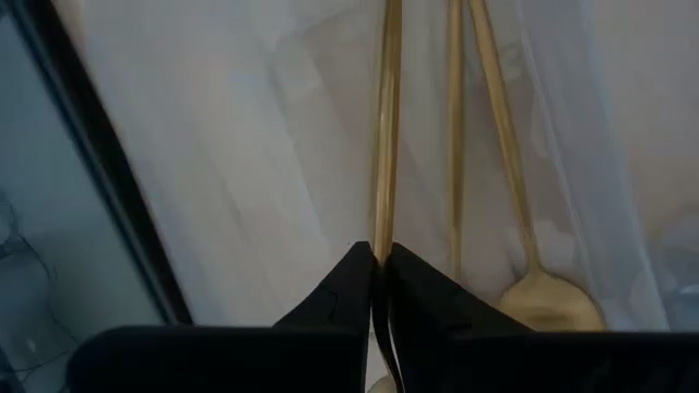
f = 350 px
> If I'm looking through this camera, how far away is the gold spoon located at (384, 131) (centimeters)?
It's 16.0 centimeters away.
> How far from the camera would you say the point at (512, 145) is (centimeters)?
14.2 centimeters, roughly.
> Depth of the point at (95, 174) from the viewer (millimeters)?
Depth: 228 millimeters.
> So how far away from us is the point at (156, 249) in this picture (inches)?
9.1 inches or so.
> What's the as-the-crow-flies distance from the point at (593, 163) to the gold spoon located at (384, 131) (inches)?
Looks like 3.3 inches.
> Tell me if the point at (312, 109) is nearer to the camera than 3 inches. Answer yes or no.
No.
